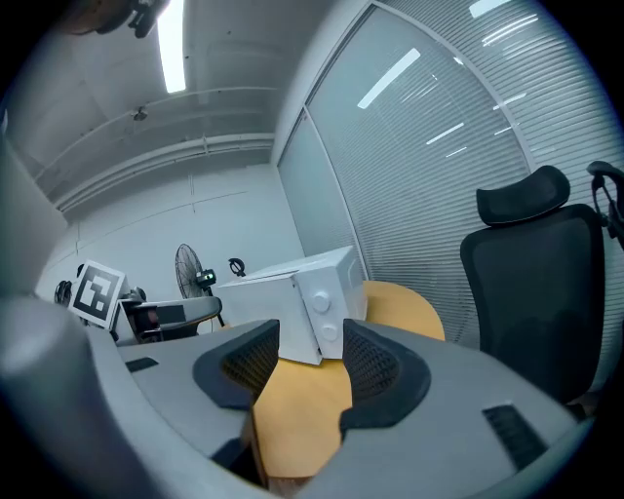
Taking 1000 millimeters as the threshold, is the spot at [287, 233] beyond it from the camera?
yes
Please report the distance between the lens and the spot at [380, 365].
64 millimeters
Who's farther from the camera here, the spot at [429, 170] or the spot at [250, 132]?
the spot at [250, 132]
